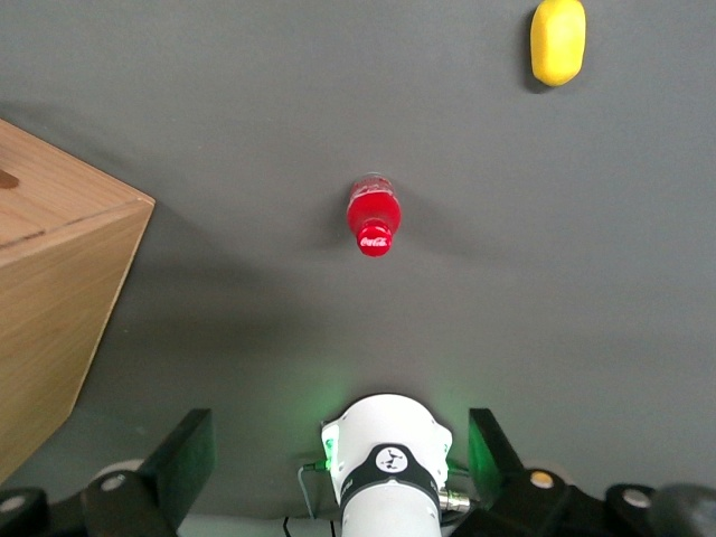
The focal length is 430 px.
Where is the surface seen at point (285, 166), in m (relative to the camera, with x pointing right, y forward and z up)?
(-0.090, 0.498, 0.119)

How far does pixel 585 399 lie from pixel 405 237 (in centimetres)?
36.3

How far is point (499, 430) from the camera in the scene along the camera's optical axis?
4.70 inches

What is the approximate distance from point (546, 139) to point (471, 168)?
0.089m

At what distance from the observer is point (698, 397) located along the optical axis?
616mm

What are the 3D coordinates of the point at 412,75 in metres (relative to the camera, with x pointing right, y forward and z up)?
(0.053, 0.463, 0.209)

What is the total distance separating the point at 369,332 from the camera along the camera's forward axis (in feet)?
1.890

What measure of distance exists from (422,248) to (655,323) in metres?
0.335

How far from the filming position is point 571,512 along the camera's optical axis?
0.295 feet

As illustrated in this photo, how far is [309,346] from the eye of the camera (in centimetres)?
58.4

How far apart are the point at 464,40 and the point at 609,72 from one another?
0.529 feet

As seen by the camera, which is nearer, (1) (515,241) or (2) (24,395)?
(2) (24,395)

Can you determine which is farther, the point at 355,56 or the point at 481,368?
the point at 481,368

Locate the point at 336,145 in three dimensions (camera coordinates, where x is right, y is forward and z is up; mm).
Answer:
(-31, 489, 140)

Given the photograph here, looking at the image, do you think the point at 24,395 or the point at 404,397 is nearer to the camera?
the point at 24,395

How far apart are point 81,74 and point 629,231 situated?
25.86 inches

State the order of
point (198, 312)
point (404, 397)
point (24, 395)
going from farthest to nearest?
point (404, 397) → point (198, 312) → point (24, 395)

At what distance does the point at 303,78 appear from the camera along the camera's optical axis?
46.4 cm

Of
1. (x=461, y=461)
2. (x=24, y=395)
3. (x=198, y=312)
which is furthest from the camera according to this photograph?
(x=461, y=461)

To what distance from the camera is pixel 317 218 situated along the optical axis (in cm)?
52.0

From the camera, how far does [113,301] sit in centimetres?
54.0

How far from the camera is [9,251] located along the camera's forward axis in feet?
1.005

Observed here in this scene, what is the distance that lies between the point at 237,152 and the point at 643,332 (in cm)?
57.3
